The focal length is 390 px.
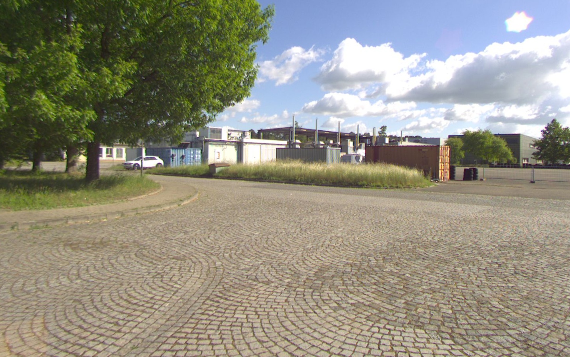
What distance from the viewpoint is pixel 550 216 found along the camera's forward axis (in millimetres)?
10793

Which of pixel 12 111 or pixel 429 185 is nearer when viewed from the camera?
pixel 12 111

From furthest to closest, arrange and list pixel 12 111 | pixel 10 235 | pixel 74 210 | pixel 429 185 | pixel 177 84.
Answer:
pixel 429 185
pixel 177 84
pixel 74 210
pixel 12 111
pixel 10 235

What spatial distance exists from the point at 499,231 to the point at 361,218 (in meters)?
3.06

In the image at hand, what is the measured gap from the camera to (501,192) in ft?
64.1

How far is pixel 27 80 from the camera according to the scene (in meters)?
9.57

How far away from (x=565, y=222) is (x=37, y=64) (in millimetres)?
12934

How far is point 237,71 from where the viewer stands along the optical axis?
45.2 ft

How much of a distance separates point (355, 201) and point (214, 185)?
407 inches

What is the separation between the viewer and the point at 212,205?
12.4m

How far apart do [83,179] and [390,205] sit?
460 inches

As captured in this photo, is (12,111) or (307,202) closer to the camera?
(12,111)

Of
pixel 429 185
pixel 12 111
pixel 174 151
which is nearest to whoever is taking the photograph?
pixel 12 111

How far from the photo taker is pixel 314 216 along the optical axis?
10.2 m

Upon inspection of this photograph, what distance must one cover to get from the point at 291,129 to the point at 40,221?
210 feet

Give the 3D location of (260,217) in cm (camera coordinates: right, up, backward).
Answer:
(-61, -92, -994)

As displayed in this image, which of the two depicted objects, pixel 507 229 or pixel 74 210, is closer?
pixel 507 229

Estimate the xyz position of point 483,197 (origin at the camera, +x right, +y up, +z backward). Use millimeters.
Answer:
(8137, -753, -16205)

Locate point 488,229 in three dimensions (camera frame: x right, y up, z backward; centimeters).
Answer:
(432, -104, -843)

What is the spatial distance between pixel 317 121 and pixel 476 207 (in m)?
65.3

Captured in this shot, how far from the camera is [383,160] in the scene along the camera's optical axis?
102 feet

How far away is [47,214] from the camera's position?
9.22 meters

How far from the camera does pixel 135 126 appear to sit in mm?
14300
